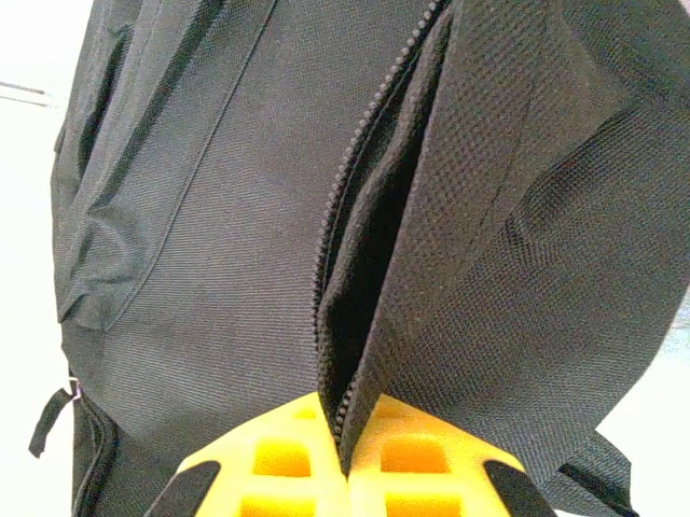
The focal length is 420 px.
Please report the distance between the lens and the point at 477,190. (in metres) 0.068 m
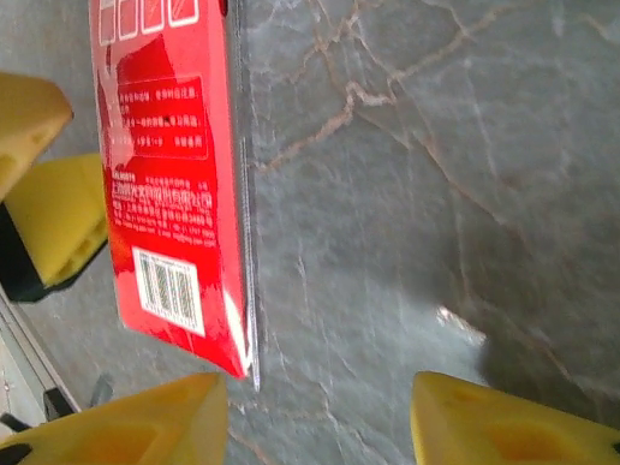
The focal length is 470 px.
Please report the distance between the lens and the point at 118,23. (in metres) 0.164 m
